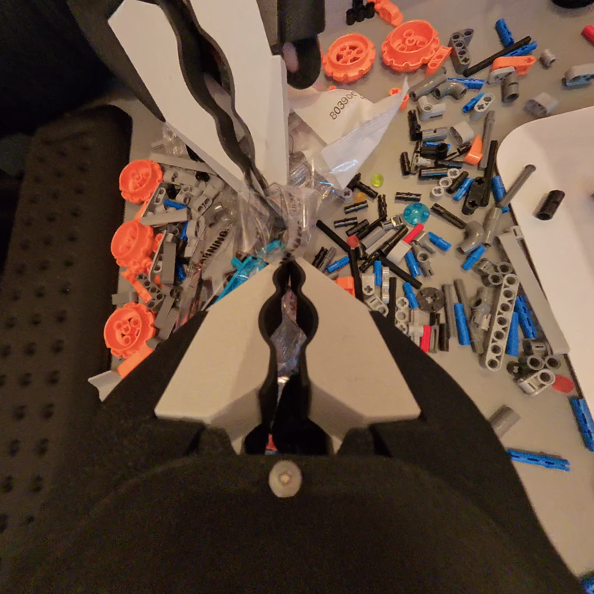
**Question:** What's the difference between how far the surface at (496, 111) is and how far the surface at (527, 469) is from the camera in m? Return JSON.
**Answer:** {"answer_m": 0.042}

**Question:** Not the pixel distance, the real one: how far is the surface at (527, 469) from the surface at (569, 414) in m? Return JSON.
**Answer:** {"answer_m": 0.036}

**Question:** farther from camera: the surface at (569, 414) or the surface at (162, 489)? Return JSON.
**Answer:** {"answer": "surface at (569, 414)"}

